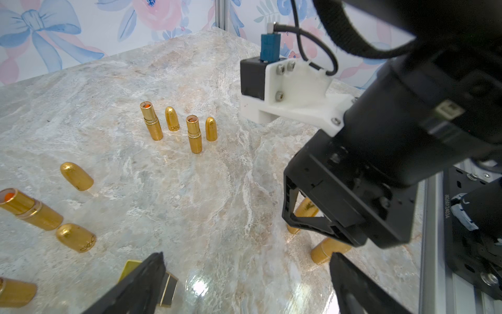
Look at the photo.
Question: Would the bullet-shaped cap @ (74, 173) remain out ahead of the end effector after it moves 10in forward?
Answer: no

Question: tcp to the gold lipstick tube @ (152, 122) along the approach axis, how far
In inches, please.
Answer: 8.1in in the pointing direction.

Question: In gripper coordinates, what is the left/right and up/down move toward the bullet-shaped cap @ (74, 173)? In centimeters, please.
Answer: The alignment correction needed for the bullet-shaped cap @ (74, 173) in gripper coordinates is 21.1cm left and 2.4cm down.

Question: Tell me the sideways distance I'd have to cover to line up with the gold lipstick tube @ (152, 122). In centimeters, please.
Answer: 14.7cm left or so.

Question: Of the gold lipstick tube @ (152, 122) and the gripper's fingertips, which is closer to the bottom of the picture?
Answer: The gripper's fingertips are nearer the bottom of the picture than the gold lipstick tube @ (152, 122).

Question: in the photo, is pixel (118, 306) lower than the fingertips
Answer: Yes.

